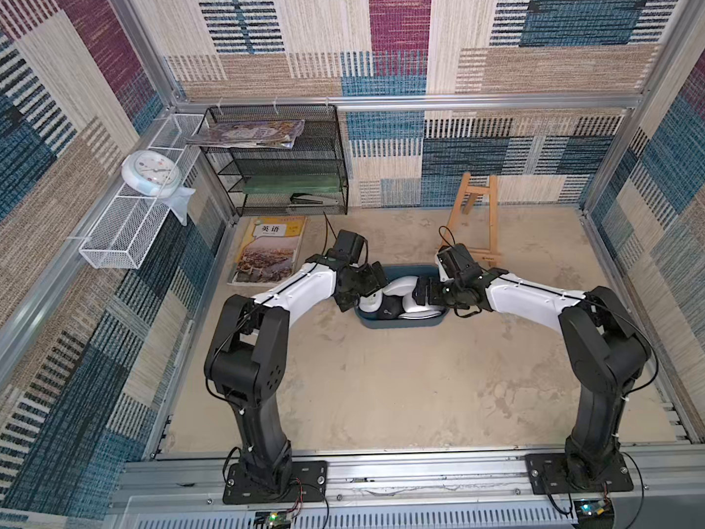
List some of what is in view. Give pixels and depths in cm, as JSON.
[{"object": "magazine on shelf top", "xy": [239, 134], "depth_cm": 88.4}, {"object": "white round clock", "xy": [155, 174], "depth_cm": 76.4}, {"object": "black stapler", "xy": [298, 198], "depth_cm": 110.5}, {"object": "black wire mesh shelf", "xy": [297, 179], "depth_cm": 113.2}]
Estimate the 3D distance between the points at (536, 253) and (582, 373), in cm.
62.4
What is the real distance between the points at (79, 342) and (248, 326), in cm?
37.8
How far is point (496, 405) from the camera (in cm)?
84.4
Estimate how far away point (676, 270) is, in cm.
88.9
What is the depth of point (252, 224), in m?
1.18
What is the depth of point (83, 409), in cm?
67.7
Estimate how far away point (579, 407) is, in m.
0.61
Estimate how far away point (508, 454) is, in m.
0.81
